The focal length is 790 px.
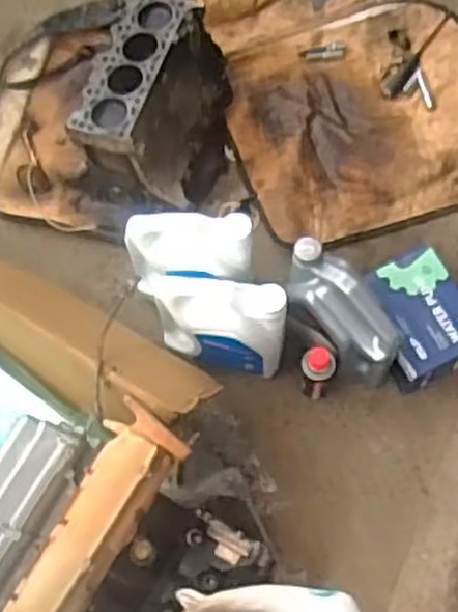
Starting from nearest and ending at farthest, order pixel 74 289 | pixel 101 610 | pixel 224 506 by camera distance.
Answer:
pixel 101 610, pixel 224 506, pixel 74 289

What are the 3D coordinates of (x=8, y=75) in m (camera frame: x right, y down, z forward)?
(-0.470, -0.488, 1.714)

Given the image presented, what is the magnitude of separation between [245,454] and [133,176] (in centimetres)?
56.8

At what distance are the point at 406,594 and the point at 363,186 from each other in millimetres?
800

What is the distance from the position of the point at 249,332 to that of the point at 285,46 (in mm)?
773

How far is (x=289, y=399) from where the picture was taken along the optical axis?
1.490m

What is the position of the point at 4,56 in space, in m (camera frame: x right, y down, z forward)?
(-0.492, -0.542, 1.766)

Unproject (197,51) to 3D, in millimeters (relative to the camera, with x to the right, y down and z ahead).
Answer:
(-62, -489, 1572)

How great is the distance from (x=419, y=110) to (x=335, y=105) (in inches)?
6.90

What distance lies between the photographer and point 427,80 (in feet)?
5.639

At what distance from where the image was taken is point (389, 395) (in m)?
1.486

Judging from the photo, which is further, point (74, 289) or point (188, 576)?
point (74, 289)

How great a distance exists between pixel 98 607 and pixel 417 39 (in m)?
1.329

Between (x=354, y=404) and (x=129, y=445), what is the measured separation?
562 mm

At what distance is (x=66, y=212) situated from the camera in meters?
1.625

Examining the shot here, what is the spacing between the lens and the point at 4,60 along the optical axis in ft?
5.751

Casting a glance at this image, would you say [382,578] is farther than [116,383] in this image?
Yes

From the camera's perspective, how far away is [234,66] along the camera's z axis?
1.742 metres

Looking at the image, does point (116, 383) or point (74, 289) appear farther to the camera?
point (74, 289)

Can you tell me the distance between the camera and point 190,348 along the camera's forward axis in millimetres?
1484

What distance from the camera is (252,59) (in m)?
1.749

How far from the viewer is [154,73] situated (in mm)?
1476

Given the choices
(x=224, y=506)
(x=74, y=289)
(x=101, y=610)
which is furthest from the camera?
(x=74, y=289)
